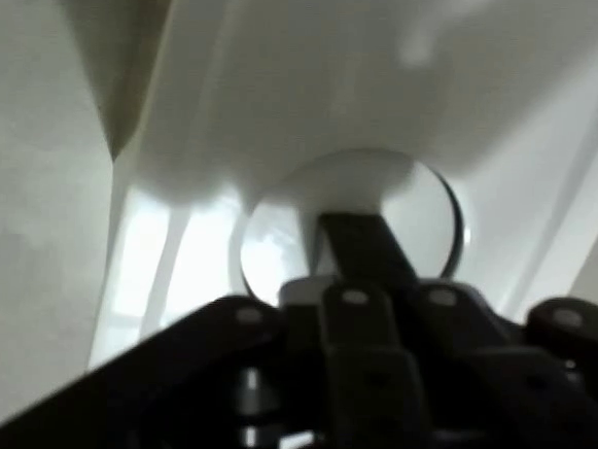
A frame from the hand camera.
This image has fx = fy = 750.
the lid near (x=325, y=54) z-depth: 15.2 centimetres
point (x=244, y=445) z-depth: 12.4 centimetres
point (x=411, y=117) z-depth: 16.2 centimetres
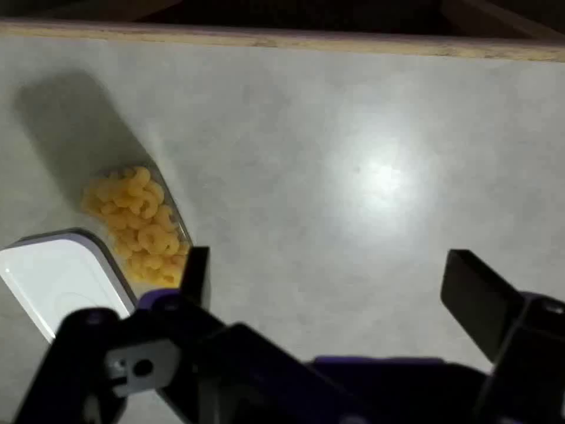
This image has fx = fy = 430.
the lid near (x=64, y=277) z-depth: 35.8 centimetres
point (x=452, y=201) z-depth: 45.5 centimetres
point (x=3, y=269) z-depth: 36.4 centimetres
